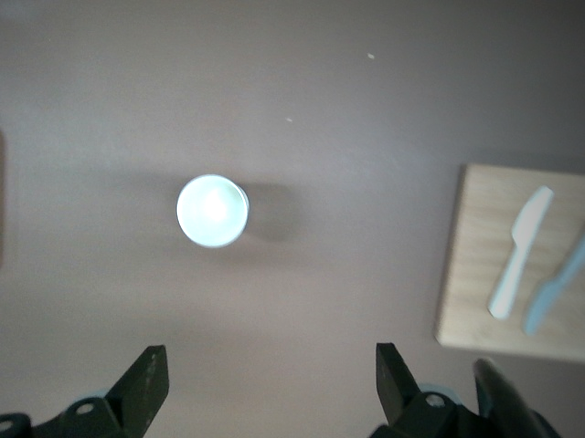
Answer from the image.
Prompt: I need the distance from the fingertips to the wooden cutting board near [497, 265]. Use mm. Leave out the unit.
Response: 391

